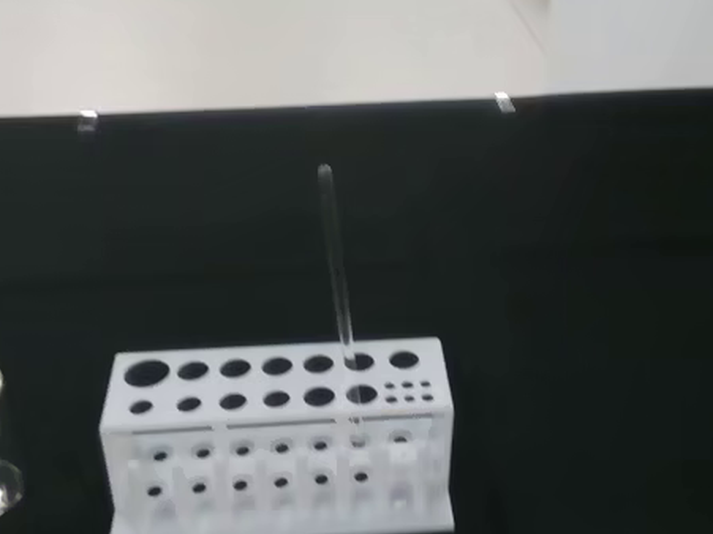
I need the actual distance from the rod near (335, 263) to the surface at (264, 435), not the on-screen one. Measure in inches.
~4.9 inches
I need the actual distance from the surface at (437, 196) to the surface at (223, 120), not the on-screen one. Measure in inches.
~11.5 inches
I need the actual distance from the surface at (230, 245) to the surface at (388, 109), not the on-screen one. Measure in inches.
~12.9 inches
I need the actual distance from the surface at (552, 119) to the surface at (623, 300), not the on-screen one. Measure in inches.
~13.9 inches
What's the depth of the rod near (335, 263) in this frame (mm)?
~627 millimeters
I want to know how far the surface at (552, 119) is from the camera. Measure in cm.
~115.1 centimeters
